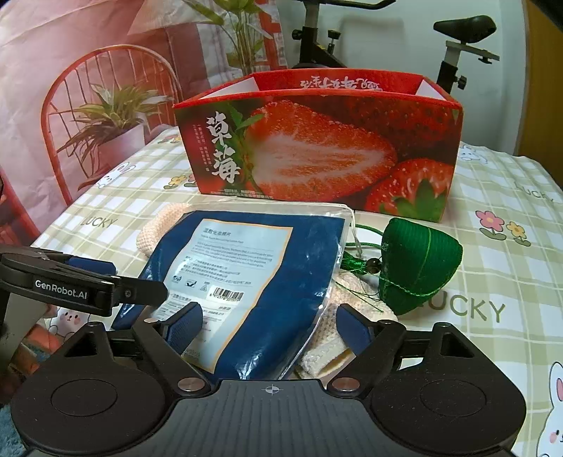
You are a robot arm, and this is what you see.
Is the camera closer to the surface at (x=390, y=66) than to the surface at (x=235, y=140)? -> no
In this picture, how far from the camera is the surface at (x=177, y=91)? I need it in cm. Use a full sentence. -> The scene depth at the surface at (x=177, y=91) is 63.6 cm.
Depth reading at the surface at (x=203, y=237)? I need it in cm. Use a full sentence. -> The surface at (x=203, y=237) has a depth from the camera of 22.5 cm.
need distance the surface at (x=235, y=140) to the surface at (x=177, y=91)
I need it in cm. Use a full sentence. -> A string stretched from the surface at (x=235, y=140) to the surface at (x=177, y=91) would measure 54.9 cm.
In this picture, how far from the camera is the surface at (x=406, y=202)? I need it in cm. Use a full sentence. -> The image puts the surface at (x=406, y=202) at a depth of 23.9 cm.
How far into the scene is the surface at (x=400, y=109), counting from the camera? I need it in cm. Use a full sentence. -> Seen from the camera, the surface at (x=400, y=109) lies at a depth of 18.0 cm.
